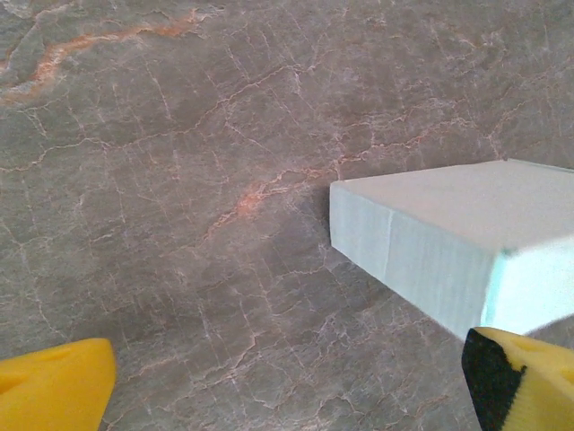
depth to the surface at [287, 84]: 21 centimeters.
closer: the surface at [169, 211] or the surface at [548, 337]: The surface at [169, 211].
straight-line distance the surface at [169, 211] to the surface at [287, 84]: 10 centimeters.
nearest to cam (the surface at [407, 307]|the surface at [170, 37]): The surface at [170, 37].
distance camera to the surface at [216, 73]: 19 centimeters.
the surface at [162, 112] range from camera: 18 centimeters.
